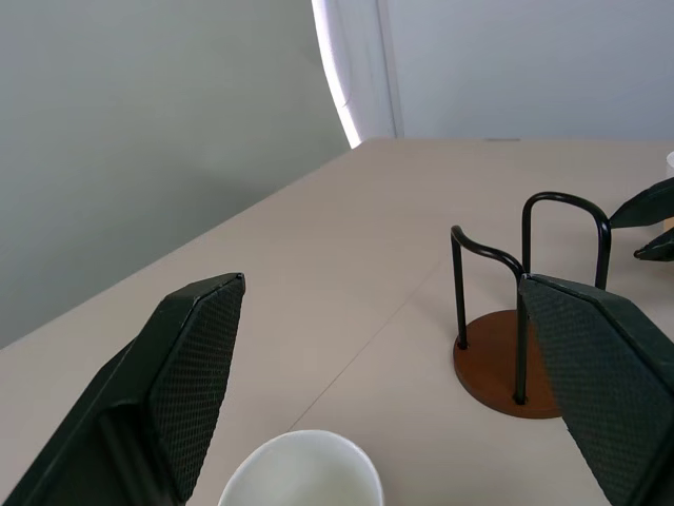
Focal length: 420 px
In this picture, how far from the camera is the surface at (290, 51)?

Depth: 87.5 centimeters.

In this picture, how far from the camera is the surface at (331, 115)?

Depth: 97.2 centimeters.

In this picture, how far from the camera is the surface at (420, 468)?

Depth: 26.6 centimeters.

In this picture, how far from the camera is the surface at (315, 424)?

Depth: 31.5 centimeters.

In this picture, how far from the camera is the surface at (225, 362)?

Depth: 8.9 centimeters.

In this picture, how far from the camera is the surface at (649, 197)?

Depth: 28.1 centimeters.

